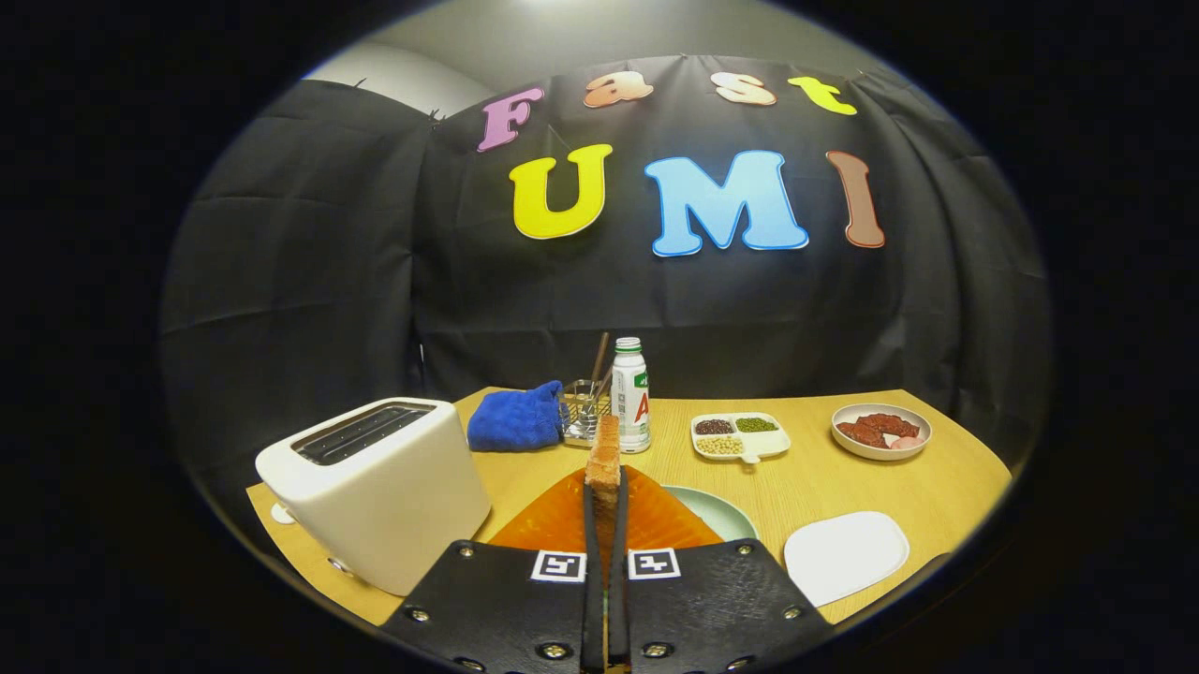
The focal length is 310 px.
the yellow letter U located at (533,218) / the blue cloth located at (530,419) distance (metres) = 0.61
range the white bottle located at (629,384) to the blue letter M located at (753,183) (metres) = 0.60
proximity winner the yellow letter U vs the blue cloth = blue cloth
